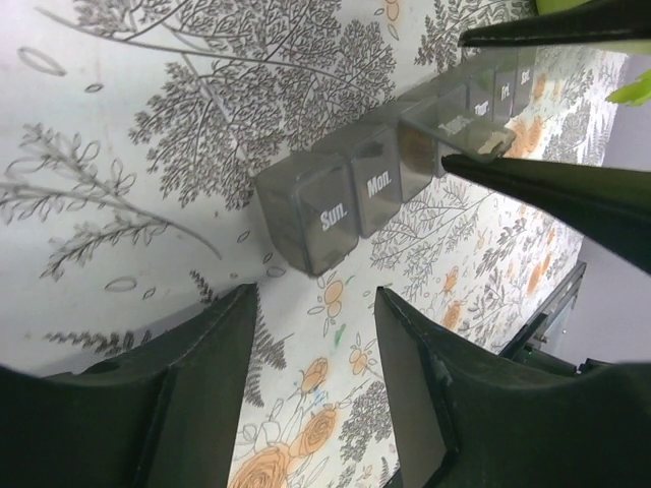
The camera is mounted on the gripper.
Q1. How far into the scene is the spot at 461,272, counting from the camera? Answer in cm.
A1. ~30.0 cm

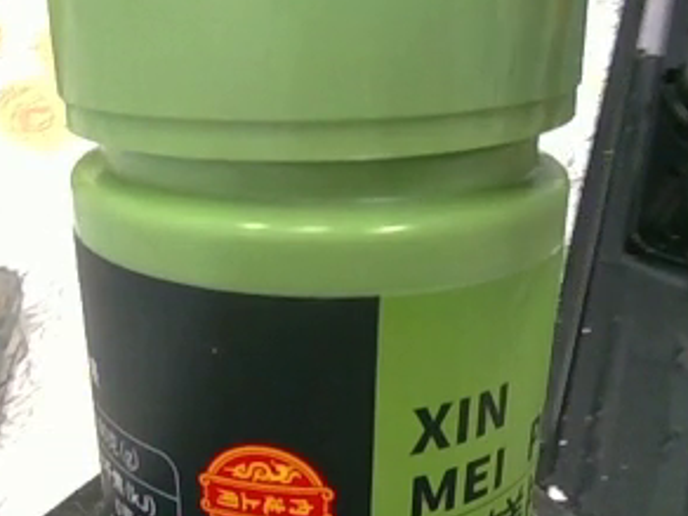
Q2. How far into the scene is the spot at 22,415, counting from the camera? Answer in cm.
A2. ~32.6 cm

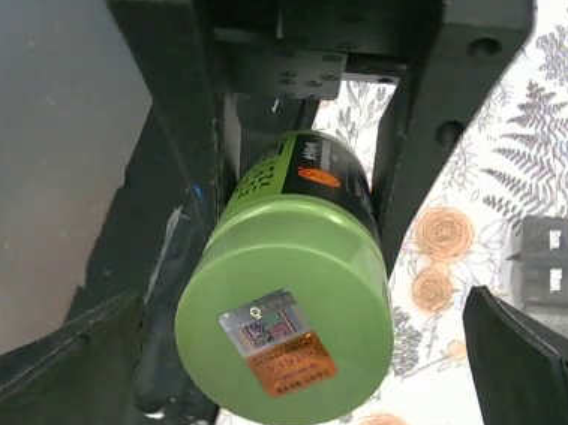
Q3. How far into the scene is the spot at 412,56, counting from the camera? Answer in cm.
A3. ~16.8 cm

